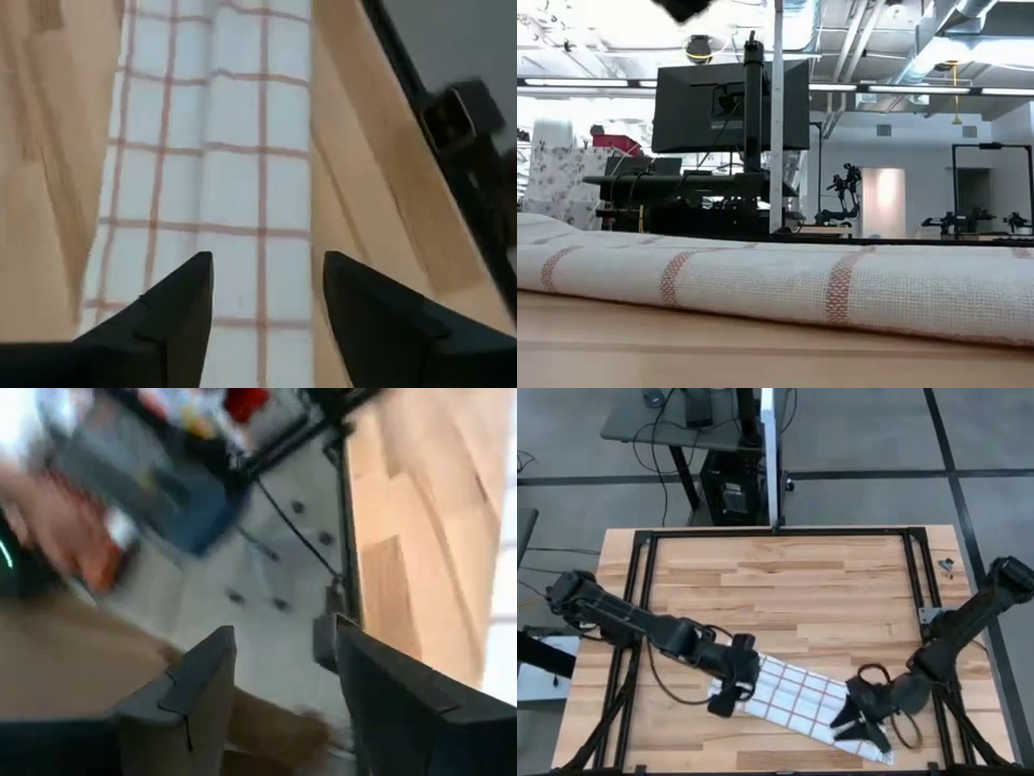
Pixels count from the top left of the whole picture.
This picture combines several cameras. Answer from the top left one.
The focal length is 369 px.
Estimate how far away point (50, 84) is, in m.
0.332
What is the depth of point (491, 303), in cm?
28.8
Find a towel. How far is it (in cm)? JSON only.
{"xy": [237, 170], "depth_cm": 31.1}
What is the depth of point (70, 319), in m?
0.279
